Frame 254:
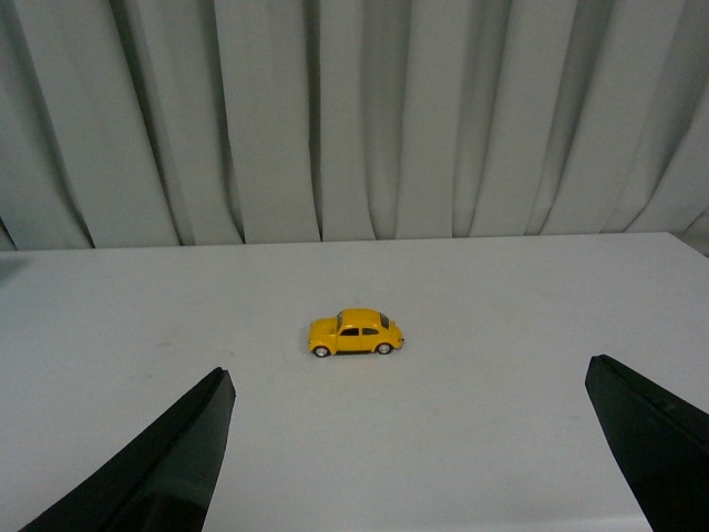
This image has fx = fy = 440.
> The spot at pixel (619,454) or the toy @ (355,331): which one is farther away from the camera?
The toy @ (355,331)
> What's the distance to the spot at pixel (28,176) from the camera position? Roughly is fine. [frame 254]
Approximately 24 inches
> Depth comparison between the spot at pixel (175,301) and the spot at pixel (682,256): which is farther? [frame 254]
The spot at pixel (682,256)
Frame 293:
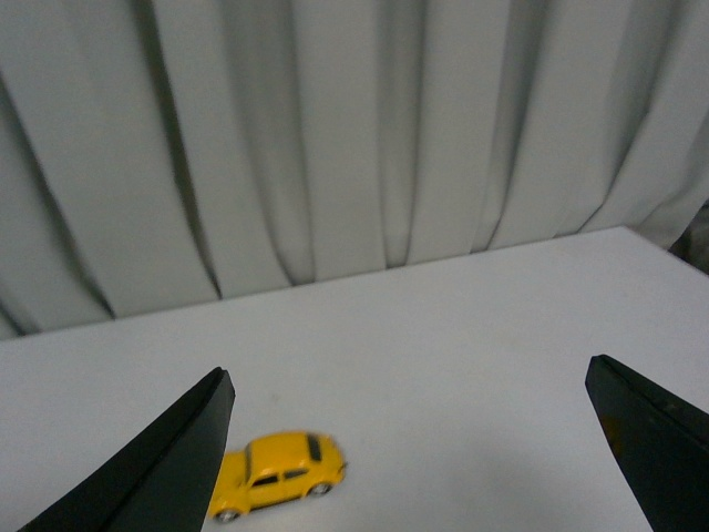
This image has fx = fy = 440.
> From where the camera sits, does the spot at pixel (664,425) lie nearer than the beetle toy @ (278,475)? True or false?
True
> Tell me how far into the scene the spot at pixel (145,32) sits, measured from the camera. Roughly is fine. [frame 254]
Approximately 20 inches
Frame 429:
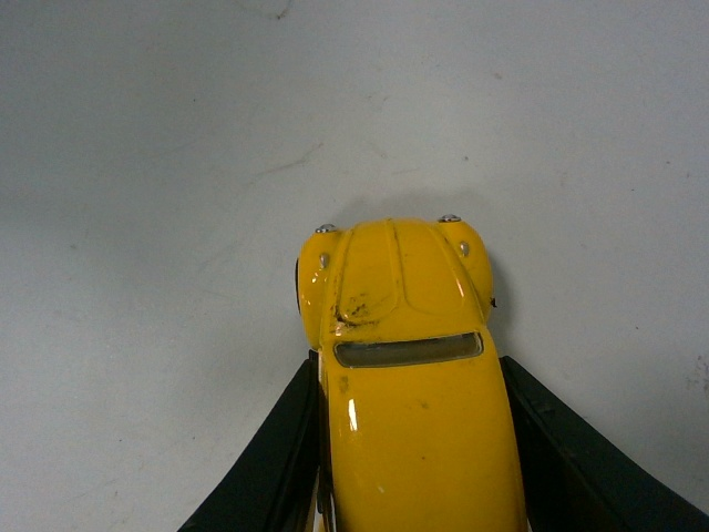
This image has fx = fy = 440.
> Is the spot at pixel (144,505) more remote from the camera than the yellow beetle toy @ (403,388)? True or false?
True
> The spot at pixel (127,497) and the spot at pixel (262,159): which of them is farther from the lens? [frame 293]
The spot at pixel (262,159)
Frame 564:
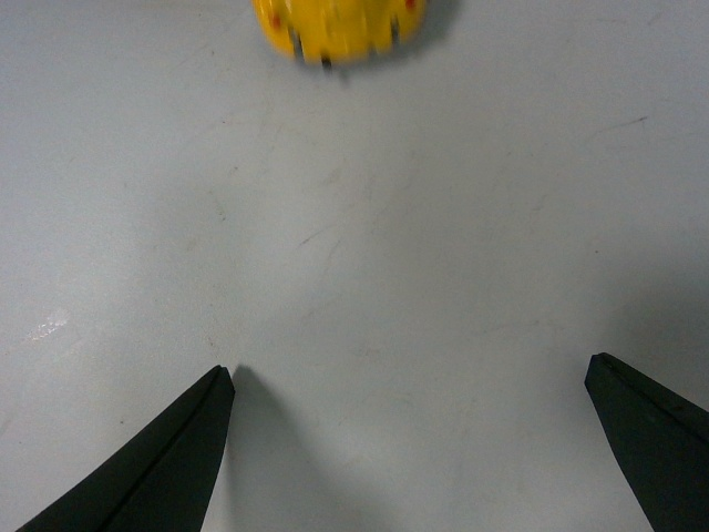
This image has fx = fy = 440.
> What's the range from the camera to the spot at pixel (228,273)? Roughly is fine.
Approximately 4 inches
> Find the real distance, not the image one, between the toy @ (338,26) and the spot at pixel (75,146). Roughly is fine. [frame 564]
Approximately 3 inches
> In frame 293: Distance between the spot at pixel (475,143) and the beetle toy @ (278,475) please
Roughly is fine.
Approximately 15 inches
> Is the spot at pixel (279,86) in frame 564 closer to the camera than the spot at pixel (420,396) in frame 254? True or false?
True
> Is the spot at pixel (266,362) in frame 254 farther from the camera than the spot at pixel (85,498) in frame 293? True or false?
True
